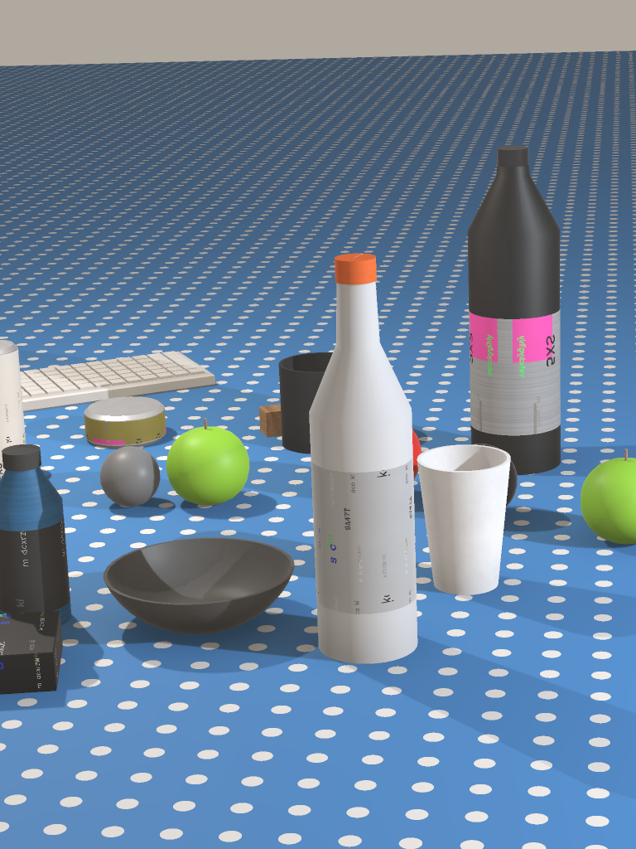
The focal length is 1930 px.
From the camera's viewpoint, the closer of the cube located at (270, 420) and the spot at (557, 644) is the spot at (557, 644).
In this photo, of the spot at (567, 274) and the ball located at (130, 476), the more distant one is the spot at (567, 274).
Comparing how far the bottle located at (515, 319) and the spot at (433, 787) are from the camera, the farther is the bottle located at (515, 319).
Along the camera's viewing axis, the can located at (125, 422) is 7 feet out.
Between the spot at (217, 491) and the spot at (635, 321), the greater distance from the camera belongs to the spot at (635, 321).
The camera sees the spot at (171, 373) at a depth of 7 feet.
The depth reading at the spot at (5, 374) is 6 feet.
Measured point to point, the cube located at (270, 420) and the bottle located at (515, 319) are 1 foot apart.
